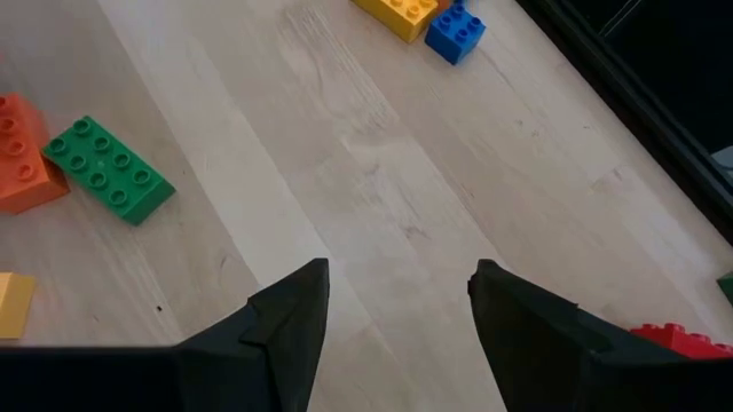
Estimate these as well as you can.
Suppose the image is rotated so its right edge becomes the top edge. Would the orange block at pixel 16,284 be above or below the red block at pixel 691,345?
Below.
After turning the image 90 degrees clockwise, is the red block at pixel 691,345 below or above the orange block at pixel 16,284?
Below.
